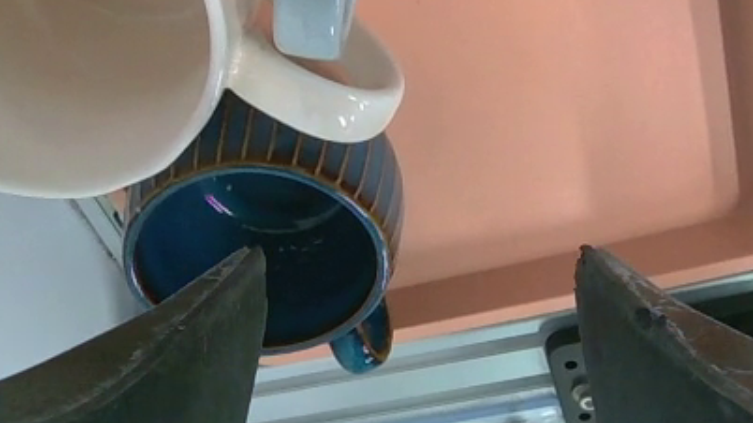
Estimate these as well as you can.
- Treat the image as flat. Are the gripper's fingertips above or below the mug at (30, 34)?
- below
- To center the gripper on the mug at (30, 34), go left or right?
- left
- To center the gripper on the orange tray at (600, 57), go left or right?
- right
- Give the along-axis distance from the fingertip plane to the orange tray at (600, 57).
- 10.3 cm
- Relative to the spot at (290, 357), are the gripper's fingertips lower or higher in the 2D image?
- higher
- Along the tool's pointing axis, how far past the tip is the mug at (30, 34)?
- 6.9 cm
